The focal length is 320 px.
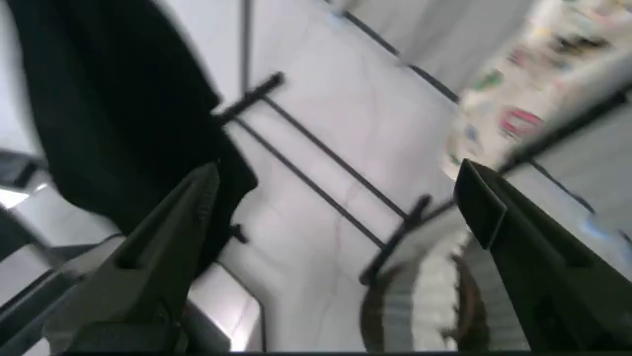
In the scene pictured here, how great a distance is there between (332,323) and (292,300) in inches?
5.24

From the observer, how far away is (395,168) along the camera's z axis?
47.03 inches

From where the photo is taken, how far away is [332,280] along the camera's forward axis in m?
0.98

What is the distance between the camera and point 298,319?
91.7 centimetres

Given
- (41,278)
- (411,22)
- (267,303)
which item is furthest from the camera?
(411,22)

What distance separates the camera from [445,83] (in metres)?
1.38

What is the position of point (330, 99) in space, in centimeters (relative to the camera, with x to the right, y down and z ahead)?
(6.9, -30.7, 126.6)

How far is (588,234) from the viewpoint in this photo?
49.29 inches

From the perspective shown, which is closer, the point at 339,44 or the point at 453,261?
the point at 453,261

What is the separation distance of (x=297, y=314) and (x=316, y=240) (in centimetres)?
22.6

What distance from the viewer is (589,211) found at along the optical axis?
129.2 centimetres

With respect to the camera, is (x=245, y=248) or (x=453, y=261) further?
(x=245, y=248)

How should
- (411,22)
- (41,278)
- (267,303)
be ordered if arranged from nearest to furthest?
1. (41,278)
2. (267,303)
3. (411,22)

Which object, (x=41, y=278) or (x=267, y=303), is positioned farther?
(x=267, y=303)

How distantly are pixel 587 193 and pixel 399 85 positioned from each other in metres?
0.86

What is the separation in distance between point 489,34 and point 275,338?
4.114ft

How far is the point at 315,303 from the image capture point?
3.098 feet

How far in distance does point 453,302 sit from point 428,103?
99.4cm

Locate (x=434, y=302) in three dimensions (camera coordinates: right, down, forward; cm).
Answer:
(22.7, 23.2, 59.7)

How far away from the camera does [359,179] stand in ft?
3.76

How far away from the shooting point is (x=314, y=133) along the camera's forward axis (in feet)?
3.90

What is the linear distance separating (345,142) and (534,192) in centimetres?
80.1

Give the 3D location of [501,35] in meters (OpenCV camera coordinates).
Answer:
(0.673, -0.508, 1.136)
